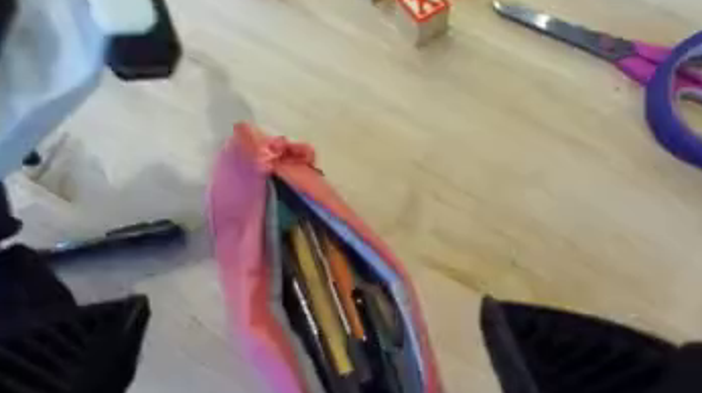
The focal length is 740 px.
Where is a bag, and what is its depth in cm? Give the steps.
Location: (323, 304)
Edges: (243, 350), (382, 242)
Size in the image = √((382 - 243)² + (350 - 242)²) = 176 px
Real size ≈ 10.3 cm
Depth = focal length · real size / size in the image = 740 · 10.3 / 176 = 43.3 cm
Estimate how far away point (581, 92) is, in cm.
55.1
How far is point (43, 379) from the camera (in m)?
0.147
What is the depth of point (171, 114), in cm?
56.7
